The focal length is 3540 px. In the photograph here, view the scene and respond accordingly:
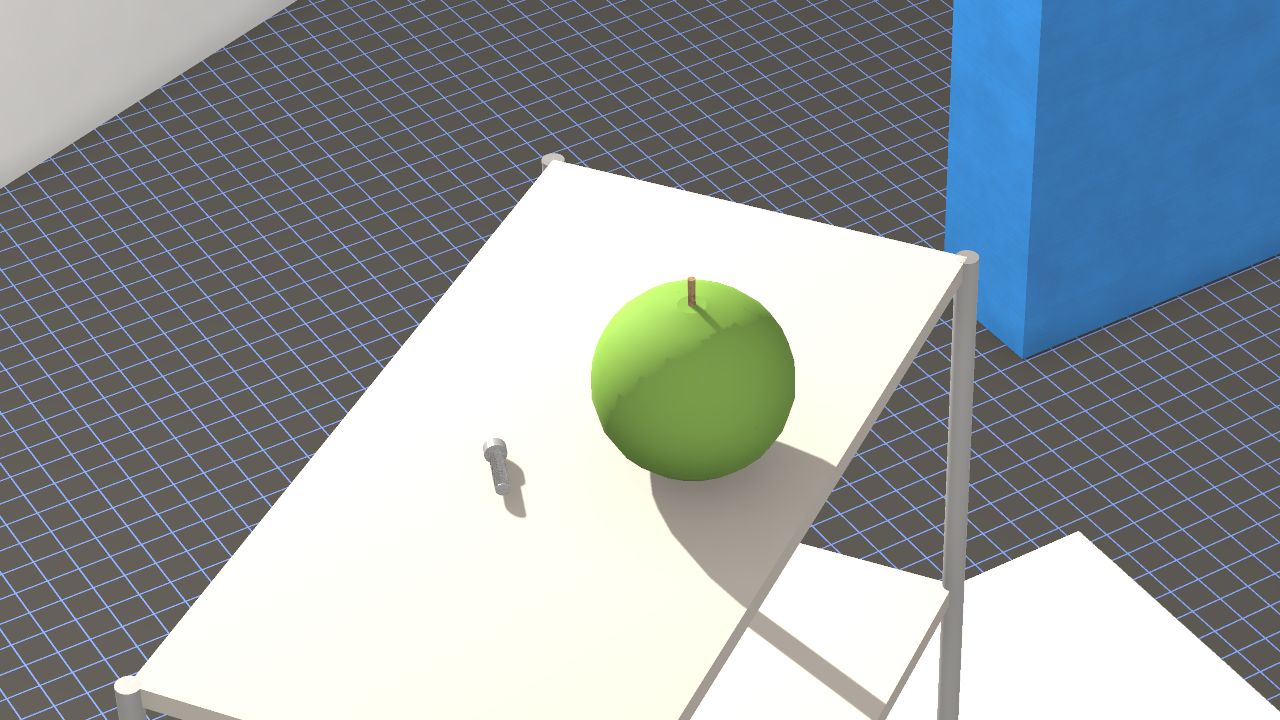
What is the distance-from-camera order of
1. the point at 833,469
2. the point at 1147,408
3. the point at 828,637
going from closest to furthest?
the point at 833,469 < the point at 828,637 < the point at 1147,408

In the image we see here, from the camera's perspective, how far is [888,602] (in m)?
1.333

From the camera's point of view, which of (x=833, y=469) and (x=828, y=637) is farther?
(x=828, y=637)

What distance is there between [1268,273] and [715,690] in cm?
252.7

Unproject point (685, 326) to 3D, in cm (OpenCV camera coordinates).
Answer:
(1.4, -1.1, 111.9)

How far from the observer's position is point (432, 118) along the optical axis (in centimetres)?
400.2

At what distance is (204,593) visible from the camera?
43.84 inches

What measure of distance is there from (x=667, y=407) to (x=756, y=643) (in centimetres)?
22.4

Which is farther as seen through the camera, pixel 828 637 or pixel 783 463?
pixel 828 637

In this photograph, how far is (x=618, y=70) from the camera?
4.072 m

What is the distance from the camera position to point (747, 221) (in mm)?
1267

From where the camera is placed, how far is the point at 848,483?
11.398 feet

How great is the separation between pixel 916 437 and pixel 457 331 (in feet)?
7.663

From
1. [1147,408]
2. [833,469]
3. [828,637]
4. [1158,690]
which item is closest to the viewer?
[833,469]

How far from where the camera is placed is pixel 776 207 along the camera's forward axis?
3.849 metres

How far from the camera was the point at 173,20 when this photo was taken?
4041 mm

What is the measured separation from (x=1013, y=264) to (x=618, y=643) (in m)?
2.516

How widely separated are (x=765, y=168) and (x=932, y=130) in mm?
201

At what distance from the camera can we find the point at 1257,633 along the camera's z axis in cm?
328.8

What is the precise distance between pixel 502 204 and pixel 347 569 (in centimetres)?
275.4

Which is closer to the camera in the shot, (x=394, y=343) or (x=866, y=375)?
(x=866, y=375)

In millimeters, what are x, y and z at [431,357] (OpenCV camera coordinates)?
(-71, -1, 1208)

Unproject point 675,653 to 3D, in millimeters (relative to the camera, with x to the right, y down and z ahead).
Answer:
(11, 90, 1087)
